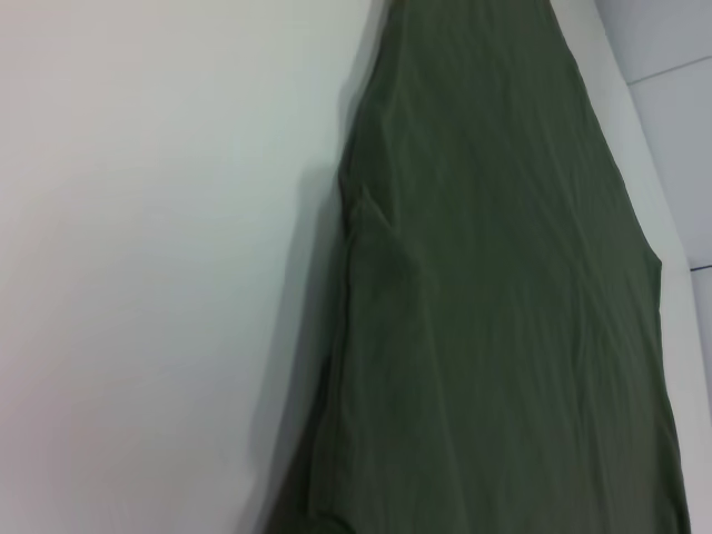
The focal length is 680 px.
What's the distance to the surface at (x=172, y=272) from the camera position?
around 15.9 cm
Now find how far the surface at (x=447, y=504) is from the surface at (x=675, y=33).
around 82.5 cm
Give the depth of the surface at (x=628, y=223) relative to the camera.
around 67.4 cm
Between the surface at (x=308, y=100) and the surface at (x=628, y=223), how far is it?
around 53.3 cm
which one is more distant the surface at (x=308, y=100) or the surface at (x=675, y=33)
the surface at (x=675, y=33)
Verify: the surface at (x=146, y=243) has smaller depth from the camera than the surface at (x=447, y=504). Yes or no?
yes
